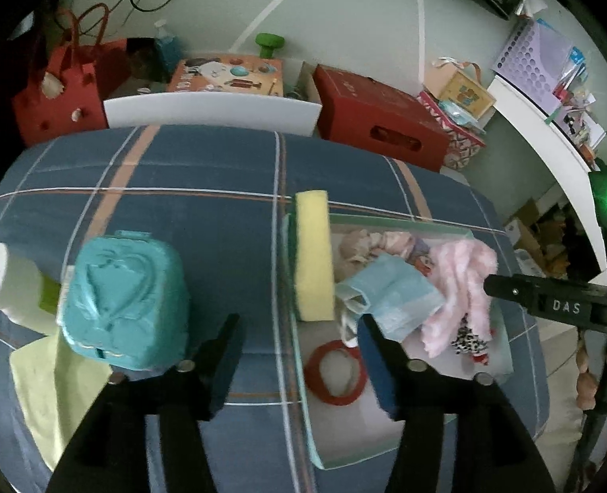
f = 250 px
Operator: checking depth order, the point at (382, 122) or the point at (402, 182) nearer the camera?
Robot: the point at (402, 182)
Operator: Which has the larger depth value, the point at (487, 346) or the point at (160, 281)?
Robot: the point at (487, 346)
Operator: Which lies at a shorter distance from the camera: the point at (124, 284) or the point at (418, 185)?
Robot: the point at (124, 284)
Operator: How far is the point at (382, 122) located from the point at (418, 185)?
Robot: 0.18 m
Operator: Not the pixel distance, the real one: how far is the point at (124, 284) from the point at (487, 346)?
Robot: 0.41 m
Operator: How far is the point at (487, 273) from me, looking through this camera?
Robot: 0.21 m
